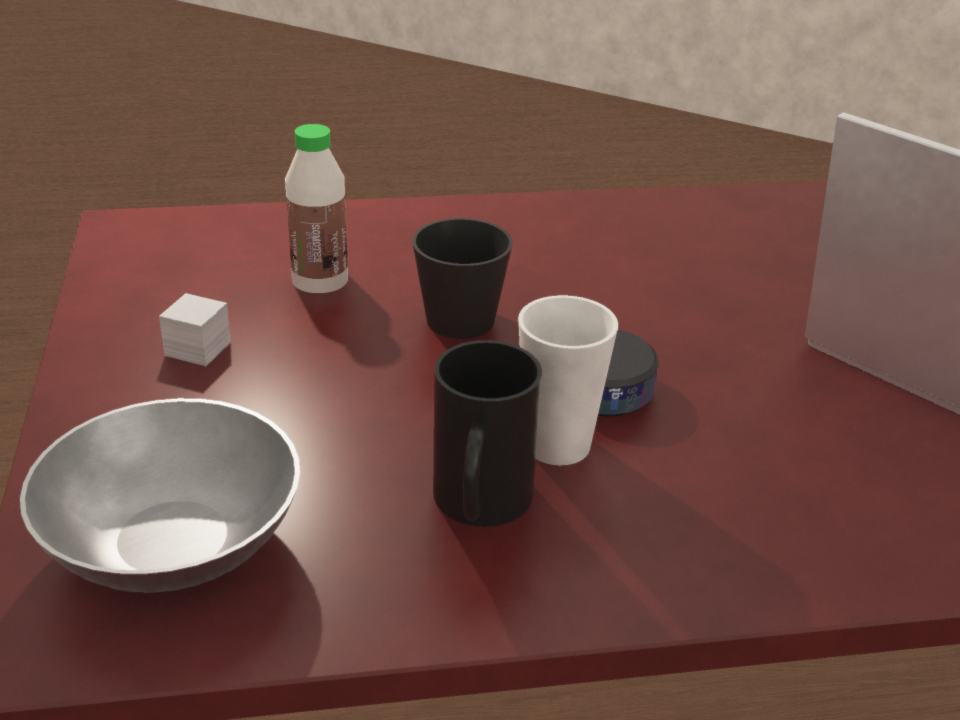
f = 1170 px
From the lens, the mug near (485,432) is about 30.3 inches away.
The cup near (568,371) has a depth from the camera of 32.1 inches.
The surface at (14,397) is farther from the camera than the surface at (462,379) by 55.5 inches.
